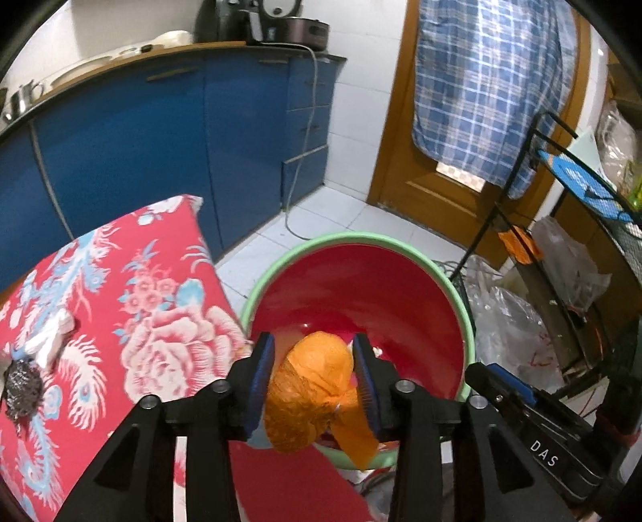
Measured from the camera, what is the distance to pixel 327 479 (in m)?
0.12

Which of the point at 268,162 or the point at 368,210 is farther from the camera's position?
the point at 368,210

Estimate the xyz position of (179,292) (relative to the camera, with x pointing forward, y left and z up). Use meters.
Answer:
(0.201, 0.124, -0.016)

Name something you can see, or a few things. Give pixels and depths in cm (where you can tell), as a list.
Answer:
- wooden door (421, 169): 106.3 cm
- black wire rack (515, 172)
- red floral cloth (133, 321): 17.4 cm
- white wad (50, 339)
- crumpled orange mesh bag (309, 385)
- dark foil scrap (22, 387)

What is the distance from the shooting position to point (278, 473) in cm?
11.8

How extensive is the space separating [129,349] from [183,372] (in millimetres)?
58

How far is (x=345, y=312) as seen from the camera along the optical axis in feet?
1.33

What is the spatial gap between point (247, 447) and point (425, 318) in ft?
0.86

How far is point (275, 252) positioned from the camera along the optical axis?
1.02 m

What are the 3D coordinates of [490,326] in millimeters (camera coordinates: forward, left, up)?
(413, -360, -105)

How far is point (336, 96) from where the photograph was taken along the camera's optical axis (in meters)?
1.02

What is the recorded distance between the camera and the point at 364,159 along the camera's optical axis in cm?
120.0

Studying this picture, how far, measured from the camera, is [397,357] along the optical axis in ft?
1.30

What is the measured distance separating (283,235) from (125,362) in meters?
0.98

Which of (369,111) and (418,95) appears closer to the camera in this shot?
(418,95)

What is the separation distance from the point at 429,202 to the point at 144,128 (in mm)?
1245

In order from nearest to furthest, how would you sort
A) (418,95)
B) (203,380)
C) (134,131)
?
(203,380) → (134,131) → (418,95)

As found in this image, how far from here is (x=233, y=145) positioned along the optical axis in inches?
27.81
